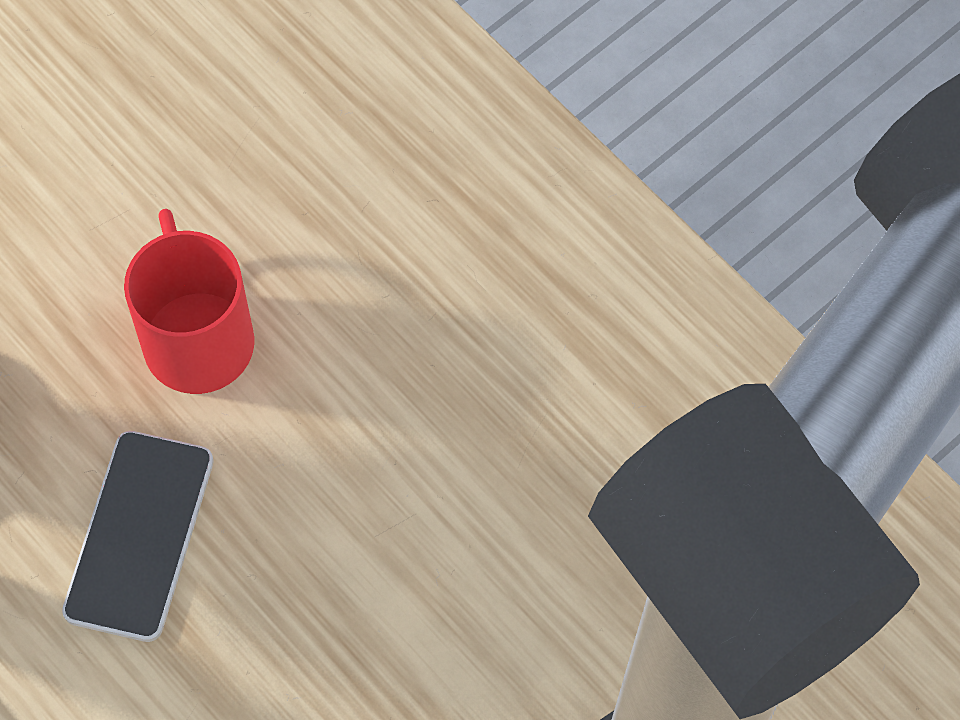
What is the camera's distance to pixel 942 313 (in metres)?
1.202

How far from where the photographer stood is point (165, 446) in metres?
1.749

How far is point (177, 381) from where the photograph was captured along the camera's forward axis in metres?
1.758

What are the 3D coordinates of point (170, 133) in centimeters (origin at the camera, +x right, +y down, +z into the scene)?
(-22.6, -16.5, 185.8)

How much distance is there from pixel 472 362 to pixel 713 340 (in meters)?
0.170

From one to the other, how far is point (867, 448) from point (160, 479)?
71.1 cm

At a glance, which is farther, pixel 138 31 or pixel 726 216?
pixel 726 216

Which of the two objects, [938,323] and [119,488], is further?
[119,488]

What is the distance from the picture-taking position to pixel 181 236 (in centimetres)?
171.9

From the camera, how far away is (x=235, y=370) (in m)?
1.766

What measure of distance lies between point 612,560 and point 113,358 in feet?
1.240

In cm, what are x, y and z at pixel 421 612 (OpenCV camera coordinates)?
(-3.9, 16.9, 170.8)

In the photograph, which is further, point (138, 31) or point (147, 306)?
point (138, 31)

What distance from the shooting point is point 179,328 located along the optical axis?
179.0 cm

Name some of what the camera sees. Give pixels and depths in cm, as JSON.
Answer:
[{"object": "phone", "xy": [138, 536], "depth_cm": 172.2}]

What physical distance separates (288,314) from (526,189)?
196 mm

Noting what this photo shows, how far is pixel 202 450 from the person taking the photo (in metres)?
1.748

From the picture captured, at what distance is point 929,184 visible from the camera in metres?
1.272
